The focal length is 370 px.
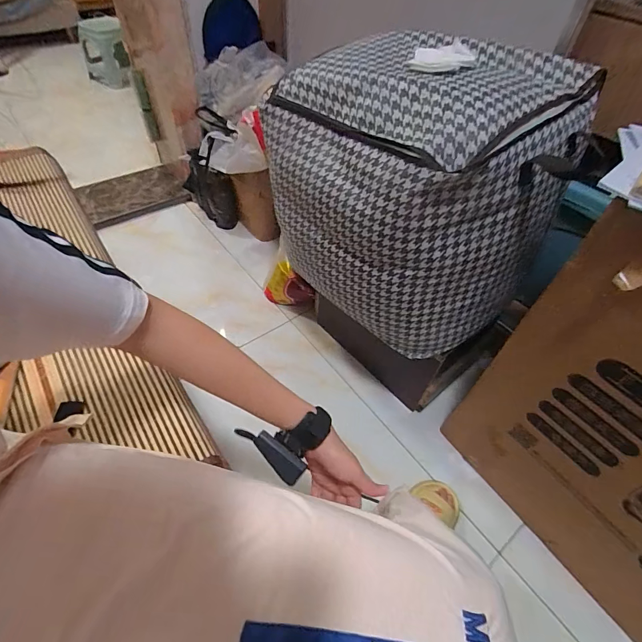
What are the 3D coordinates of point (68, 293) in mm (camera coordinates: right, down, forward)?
(-187, -20, 273)

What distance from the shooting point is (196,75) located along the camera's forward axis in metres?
1.254

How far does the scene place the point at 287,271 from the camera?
1.163m

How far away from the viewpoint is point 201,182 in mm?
1385

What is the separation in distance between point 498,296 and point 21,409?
0.810 meters

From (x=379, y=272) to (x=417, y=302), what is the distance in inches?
3.67

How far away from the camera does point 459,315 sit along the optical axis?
729mm

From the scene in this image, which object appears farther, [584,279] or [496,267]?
[496,267]

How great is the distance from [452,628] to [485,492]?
0.682 meters

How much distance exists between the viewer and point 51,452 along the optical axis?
32.8cm

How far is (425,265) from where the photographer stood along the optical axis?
1.999 feet

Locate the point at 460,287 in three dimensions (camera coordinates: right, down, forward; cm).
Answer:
(25.2, -6.0, 66.6)

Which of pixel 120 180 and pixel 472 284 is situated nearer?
pixel 472 284

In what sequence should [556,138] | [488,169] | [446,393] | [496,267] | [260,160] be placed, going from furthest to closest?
[260,160] → [446,393] → [496,267] → [556,138] → [488,169]

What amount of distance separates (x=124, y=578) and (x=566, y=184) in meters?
0.790

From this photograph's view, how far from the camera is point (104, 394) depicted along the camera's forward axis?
1.616ft

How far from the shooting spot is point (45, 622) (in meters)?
0.217

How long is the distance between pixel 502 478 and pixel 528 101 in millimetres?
757

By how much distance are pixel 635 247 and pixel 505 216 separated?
0.569 feet

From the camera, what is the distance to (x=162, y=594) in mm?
253

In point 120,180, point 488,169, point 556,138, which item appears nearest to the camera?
point 488,169

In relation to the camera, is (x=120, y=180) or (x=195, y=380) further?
(x=120, y=180)

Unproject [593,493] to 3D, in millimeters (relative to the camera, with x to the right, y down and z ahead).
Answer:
(492, 312, 665)
